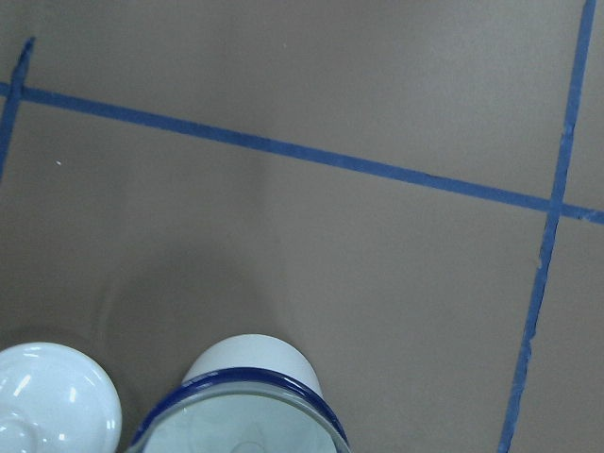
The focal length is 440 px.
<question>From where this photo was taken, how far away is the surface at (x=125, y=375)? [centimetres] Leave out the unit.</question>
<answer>30.7</answer>
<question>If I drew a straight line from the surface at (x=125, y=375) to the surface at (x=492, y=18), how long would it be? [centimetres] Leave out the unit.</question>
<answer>36.7</answer>
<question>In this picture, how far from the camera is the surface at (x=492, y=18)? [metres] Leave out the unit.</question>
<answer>0.319</answer>
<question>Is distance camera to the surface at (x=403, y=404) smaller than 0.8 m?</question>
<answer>yep</answer>
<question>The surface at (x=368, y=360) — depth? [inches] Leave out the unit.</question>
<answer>12.4</answer>
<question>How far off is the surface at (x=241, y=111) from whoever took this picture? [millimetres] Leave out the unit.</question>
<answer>309</answer>
